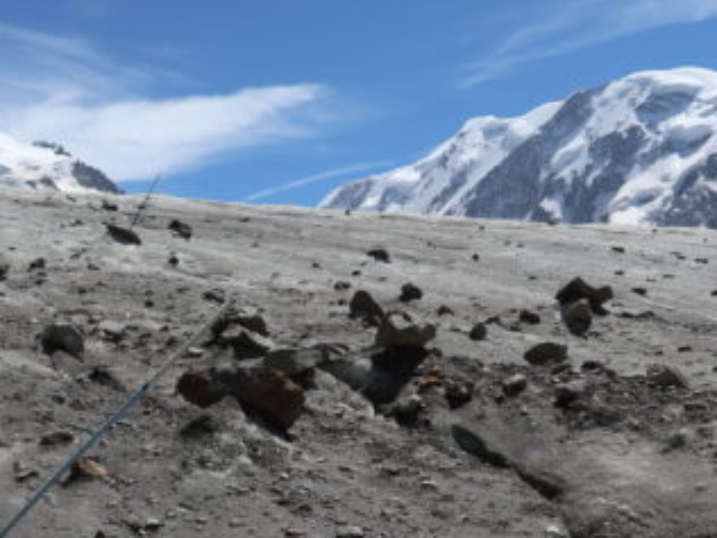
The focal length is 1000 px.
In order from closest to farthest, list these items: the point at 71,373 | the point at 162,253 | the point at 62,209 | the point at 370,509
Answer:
the point at 370,509
the point at 71,373
the point at 162,253
the point at 62,209

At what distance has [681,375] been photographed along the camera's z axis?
9632 millimetres

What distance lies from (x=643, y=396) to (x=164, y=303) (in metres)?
4.87

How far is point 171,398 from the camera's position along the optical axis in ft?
26.4

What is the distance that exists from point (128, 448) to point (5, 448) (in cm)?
90

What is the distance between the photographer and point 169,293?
36.6 feet

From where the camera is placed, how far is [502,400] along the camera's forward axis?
28.7 ft

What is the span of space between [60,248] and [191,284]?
90.4 inches

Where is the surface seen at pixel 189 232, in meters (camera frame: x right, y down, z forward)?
(-2.54, -0.55, 14.91)

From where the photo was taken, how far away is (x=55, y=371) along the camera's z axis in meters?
8.34

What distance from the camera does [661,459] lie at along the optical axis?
25.7 feet

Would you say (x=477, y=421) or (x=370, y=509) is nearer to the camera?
(x=370, y=509)

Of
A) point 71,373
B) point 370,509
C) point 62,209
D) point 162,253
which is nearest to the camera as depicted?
point 370,509

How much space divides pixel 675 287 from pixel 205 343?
27.9ft

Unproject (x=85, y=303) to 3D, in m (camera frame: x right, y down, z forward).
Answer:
(-2.90, 0.35, 10.38)

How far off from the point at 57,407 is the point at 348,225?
12.2 m

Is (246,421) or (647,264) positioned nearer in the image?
(246,421)

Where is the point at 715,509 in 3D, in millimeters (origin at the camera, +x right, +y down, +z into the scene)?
(2327, 1610, 7110)

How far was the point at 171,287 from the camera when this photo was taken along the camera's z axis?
37.7 feet

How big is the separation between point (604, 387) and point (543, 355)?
38.0 inches

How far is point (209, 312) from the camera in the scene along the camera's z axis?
409 inches

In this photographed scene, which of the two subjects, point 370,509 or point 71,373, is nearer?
point 370,509

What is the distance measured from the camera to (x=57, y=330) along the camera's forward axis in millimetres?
8747
